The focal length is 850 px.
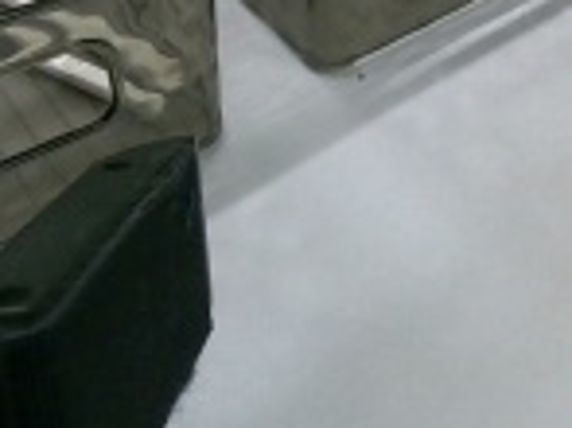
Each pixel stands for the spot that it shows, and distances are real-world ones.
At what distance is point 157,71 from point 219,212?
0.154 ft

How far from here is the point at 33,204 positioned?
24.4cm

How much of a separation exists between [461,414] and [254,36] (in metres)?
0.15

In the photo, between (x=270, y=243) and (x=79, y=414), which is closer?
(x=79, y=414)

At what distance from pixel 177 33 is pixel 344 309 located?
0.09m

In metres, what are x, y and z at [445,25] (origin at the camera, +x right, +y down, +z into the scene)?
(0.059, -0.070, 0.305)

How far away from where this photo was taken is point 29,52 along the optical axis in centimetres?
20.6

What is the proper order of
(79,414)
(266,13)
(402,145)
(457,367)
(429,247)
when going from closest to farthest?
(79,414) < (457,367) < (429,247) < (402,145) < (266,13)

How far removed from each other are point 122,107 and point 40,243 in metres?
0.16

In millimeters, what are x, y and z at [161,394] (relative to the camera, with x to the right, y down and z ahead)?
(-12, 18, 92)

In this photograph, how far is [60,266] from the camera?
0.246 ft

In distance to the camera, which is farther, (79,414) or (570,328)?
(570,328)

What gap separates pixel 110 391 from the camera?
0.263 feet

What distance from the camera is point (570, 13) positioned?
1.016 ft

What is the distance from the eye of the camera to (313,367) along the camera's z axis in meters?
0.23

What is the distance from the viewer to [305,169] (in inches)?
10.53

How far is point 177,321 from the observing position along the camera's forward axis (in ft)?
0.31

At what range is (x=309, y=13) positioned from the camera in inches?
10.75

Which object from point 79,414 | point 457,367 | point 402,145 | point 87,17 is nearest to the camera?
point 79,414

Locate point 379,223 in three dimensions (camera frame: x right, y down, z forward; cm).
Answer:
(2.9, 0.3, 25.4)

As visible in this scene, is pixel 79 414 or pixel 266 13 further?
pixel 266 13

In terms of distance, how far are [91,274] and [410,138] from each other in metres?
0.21
